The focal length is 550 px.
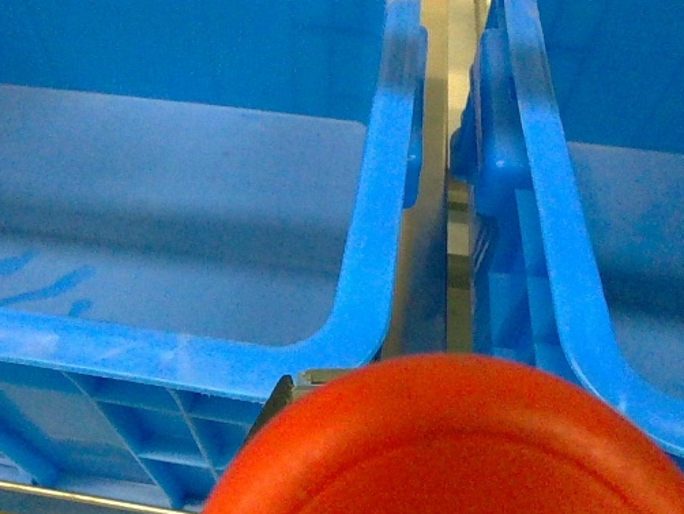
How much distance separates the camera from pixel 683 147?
0.435 meters

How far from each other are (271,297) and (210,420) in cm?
18.4

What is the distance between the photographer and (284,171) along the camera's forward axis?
0.416m

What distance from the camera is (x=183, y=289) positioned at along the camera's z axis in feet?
1.151

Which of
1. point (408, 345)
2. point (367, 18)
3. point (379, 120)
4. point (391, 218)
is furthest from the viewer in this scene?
point (367, 18)

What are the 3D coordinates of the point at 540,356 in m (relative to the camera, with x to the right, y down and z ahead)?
(0.062, 0.031, 0.171)

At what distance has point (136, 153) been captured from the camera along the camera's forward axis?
42.4 cm

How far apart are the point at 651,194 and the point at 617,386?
0.334 m

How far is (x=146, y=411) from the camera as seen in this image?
177 millimetres

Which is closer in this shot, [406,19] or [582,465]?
[582,465]

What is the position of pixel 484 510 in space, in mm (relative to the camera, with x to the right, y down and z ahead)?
(15, 26, 56)

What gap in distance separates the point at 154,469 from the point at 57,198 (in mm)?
261

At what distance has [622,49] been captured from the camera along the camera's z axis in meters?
0.378

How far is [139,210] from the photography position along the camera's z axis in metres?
0.391

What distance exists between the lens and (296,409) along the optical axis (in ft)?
0.215

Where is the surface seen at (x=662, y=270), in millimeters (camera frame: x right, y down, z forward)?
(218, 9, 376)

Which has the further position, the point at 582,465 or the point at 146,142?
the point at 146,142

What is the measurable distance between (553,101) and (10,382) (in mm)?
209

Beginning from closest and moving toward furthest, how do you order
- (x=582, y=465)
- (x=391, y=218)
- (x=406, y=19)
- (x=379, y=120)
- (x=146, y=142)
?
(x=582, y=465) < (x=391, y=218) < (x=379, y=120) < (x=406, y=19) < (x=146, y=142)

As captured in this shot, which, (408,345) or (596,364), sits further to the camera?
(408,345)

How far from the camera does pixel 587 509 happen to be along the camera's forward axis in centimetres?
5.7

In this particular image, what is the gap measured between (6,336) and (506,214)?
182 mm

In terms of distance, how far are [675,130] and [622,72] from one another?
2.89 inches
